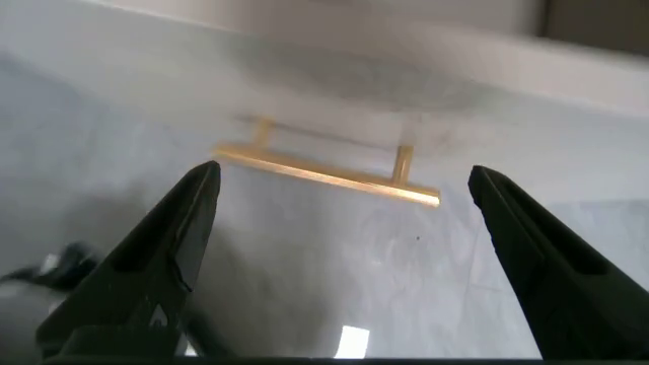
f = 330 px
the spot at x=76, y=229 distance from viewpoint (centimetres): 65.0
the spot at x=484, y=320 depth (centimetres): 64.1
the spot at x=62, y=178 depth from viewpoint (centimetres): 65.9
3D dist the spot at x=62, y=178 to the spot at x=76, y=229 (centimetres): 10.6
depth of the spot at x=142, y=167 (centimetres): 65.5
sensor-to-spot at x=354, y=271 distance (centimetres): 66.3
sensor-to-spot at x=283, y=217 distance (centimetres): 65.0
